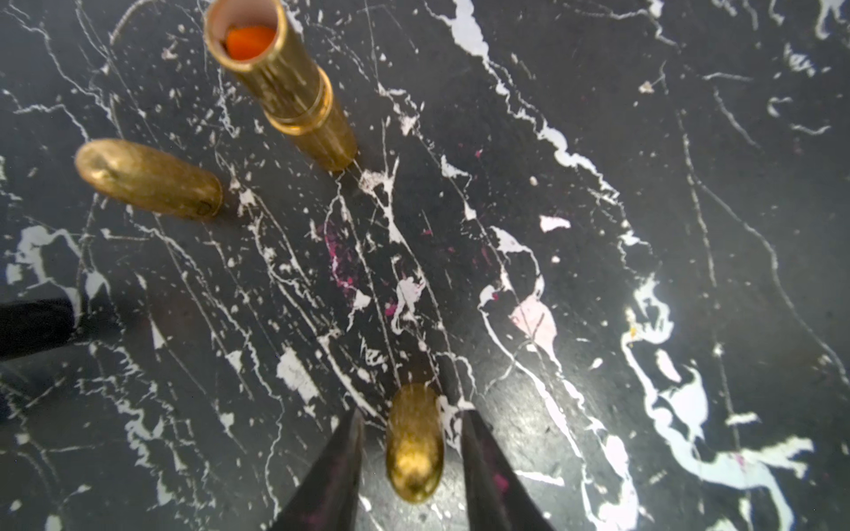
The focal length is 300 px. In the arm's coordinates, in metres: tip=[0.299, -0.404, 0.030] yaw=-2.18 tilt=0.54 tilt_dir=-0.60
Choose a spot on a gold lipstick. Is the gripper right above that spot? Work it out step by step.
Gold lipstick: pixel (414, 432)
Going straight down, the gripper lands at: (415, 427)
Offset right in the image ≈ -0.001 m
Offset up in the image ≈ 0.004 m
Image right, in the arm's axes = (cos(yaw), sin(yaw)) = (cos(-2.18), sin(-2.18)) = (-0.572, -0.820)
Image up, in the arm's axes = (-sin(yaw), cos(yaw)) = (0.820, -0.572)
Move = offset right × image right + offset up × image up = -0.001 × (-0.572, -0.820) + 0.004 × (0.820, -0.572) = (0.004, -0.001) m
Goal = tip + move = (0.299, -0.404) + (0.004, -0.001) = (0.303, -0.405) m
Distance to move = √(0.004² + (-0.001)²) = 0.004 m
Lined up (within 0.02 m)? 0.004 < 0.02, so yes
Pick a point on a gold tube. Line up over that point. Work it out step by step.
Gold tube: pixel (131, 172)
Going straight down, the gripper lands at: (415, 427)
Offset right in the image ≈ -0.082 m
Offset up in the image ≈ 0.073 m
Image right, in the arm's axes = (cos(yaw), sin(yaw)) = (cos(-2.18), sin(-2.18)) = (-0.572, -0.820)
Image up, in the arm's axes = (-sin(yaw), cos(yaw)) = (0.820, -0.572)
Move = offset right × image right + offset up × image up = -0.082 × (-0.572, -0.820) + 0.073 × (0.820, -0.572) = (0.107, 0.025) m
Goal = tip + move = (0.299, -0.404) + (0.107, 0.025) = (0.406, -0.379) m
Distance to move = √(0.107² + 0.025²) = 0.110 m
Lined up before the move (within 0.02 m)? 0.110 ≥ 0.02, so no
